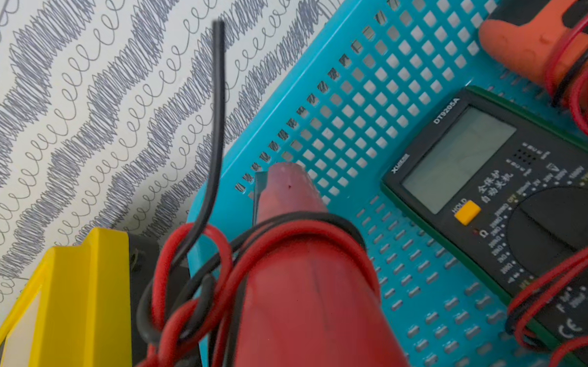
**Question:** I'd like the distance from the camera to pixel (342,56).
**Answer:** Around 8.5 inches.

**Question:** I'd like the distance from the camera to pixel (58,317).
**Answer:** Around 7.8 inches.

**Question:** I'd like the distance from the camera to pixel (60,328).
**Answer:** Around 7.6 inches.

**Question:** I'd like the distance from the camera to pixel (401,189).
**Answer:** Around 9.2 inches.

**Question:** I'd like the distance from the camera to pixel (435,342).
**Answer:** Around 8.3 inches.

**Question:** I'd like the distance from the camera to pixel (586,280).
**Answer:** Around 6.0 inches.

